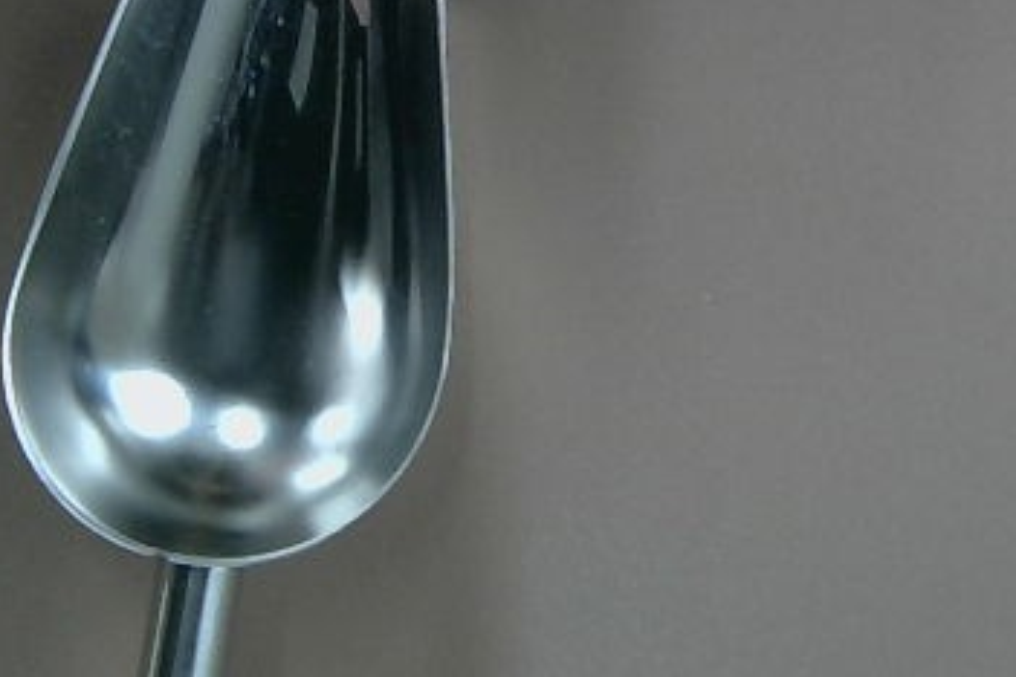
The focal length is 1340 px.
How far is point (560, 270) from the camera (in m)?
0.33
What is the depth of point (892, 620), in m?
0.33
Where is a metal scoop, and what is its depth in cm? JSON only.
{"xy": [224, 334], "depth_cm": 29.7}
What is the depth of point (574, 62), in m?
0.32
